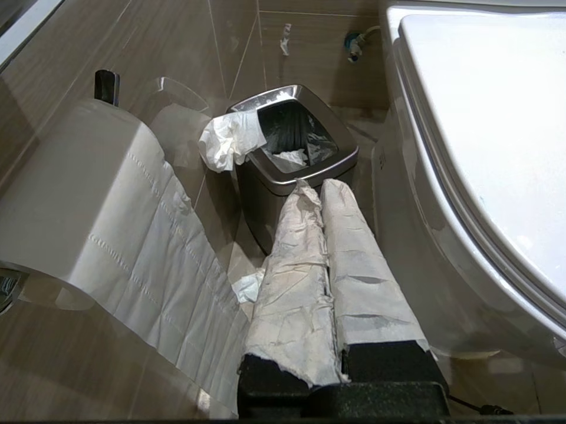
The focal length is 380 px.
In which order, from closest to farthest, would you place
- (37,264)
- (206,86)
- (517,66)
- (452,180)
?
(37,264), (452,180), (517,66), (206,86)

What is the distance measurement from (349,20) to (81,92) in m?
0.798

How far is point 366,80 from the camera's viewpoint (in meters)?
1.055

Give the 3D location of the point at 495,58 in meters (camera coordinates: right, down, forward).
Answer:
(0.273, -0.198, 0.491)

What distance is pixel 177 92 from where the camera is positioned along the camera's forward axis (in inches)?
18.63

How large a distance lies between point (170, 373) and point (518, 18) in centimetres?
72.0

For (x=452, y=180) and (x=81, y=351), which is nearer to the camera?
(x=81, y=351)

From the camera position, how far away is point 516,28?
527 millimetres

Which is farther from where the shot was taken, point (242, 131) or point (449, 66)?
point (242, 131)

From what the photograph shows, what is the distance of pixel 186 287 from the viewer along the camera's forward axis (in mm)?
289

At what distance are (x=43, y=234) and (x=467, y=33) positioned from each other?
0.564 metres

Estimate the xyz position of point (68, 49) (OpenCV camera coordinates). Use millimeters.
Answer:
(-151, -114, 266)

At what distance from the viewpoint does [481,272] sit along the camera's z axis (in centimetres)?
37.2

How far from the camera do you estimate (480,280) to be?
37.9 centimetres

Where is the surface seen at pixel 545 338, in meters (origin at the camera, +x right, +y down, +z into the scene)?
(0.237, 0.115, 0.342)

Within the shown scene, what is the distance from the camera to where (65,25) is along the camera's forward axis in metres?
0.261

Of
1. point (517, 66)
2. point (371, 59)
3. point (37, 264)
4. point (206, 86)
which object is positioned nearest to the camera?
point (37, 264)

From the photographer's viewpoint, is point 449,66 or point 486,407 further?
point 486,407

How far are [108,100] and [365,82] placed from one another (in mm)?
959

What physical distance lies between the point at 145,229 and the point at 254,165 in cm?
40.1

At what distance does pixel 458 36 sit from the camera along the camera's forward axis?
52.0 centimetres

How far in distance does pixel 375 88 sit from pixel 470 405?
806 mm

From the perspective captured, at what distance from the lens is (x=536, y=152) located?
401 millimetres
